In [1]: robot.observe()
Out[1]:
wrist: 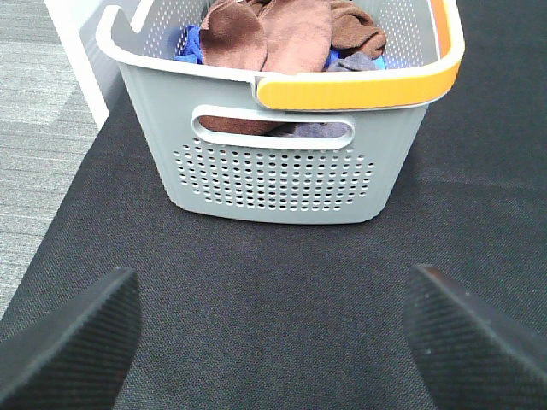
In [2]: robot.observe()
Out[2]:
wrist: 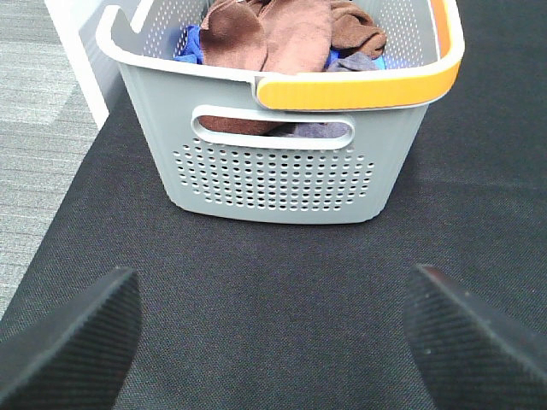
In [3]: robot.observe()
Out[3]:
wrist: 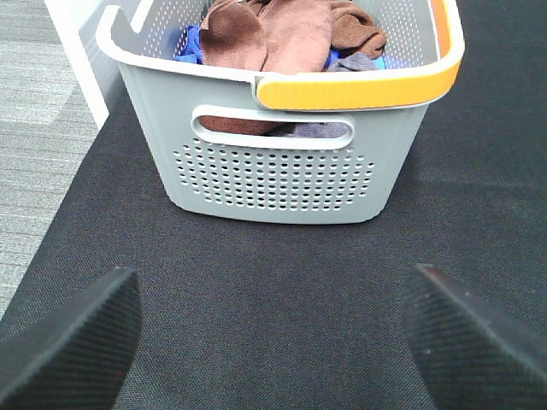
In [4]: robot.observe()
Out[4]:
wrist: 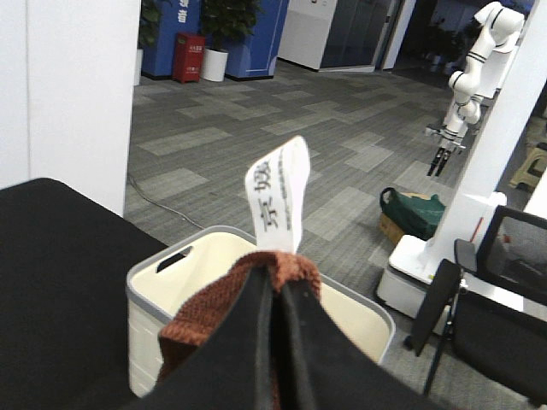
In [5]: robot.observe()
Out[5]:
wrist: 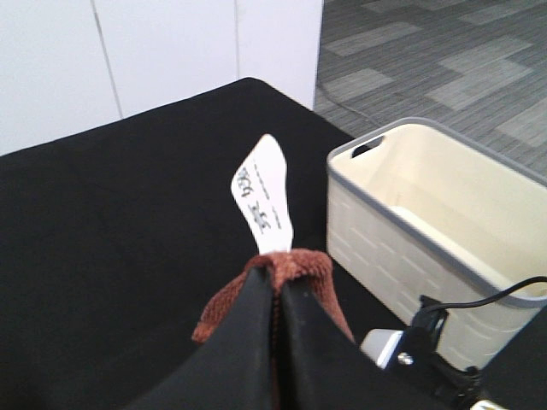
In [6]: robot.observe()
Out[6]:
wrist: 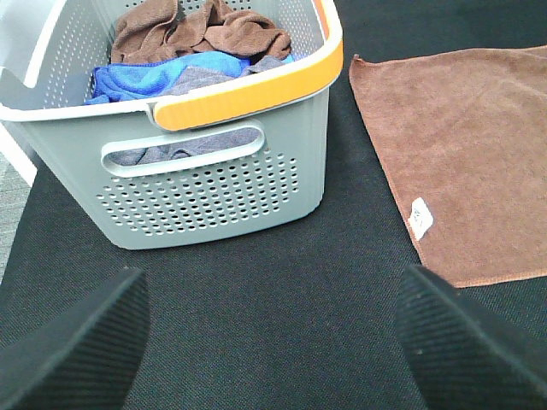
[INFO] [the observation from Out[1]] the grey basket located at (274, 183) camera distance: 37.0 cm
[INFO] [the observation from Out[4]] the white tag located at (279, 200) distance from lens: 13.1 cm
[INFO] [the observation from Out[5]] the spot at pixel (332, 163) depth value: 68.1 cm
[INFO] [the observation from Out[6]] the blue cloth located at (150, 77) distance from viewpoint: 48.6 cm
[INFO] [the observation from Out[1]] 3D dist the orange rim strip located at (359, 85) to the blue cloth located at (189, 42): 29.4 cm
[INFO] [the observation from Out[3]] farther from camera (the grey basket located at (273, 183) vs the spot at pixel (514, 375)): The grey basket located at (273, 183)
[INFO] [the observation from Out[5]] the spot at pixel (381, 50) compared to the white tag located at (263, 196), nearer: The white tag located at (263, 196)
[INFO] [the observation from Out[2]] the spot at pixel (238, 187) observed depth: 38.0 cm
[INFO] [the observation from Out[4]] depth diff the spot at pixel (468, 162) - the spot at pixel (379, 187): -181.0 cm
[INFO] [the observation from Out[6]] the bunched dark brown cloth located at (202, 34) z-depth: 57.6 cm
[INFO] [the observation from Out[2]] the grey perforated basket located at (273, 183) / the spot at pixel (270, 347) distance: 13.7 cm
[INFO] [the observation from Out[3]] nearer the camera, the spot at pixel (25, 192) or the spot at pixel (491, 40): The spot at pixel (491, 40)
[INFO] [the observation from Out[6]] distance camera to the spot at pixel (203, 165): 33.1 cm
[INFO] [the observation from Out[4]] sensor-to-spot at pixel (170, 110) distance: 432.7 cm
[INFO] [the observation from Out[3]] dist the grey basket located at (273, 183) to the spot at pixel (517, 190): 27.3 cm
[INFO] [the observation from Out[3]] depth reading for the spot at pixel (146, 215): 43.2 cm
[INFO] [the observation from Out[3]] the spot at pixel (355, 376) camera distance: 33.6 cm
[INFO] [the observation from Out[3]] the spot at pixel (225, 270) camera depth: 39.4 cm
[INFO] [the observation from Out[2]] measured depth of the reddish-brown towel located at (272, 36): 49.6 cm
